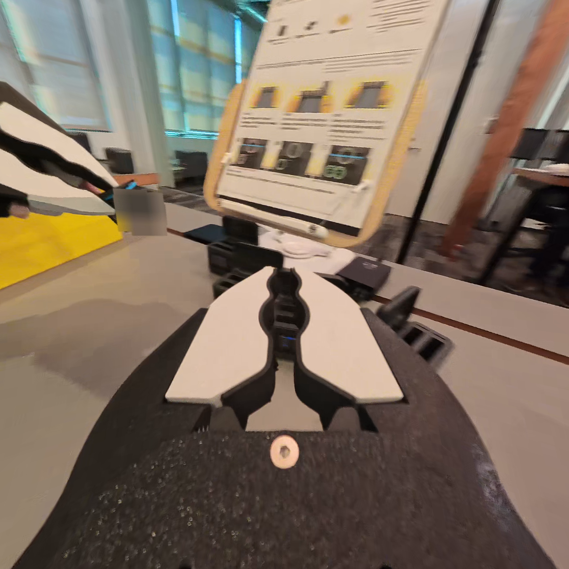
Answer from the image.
Question: The spot at pixel (136, 143) or the spot at pixel (508, 233): which one is nearer the camera?
Answer: The spot at pixel (508, 233)

Question: Looking at this photo, is the spot at pixel (500, 89) farther from the camera than the spot at pixel (194, 238)?
Answer: Yes

Question: Need to know the nearer one: the spot at pixel (91, 29) or the spot at pixel (427, 293).
Answer: The spot at pixel (427, 293)

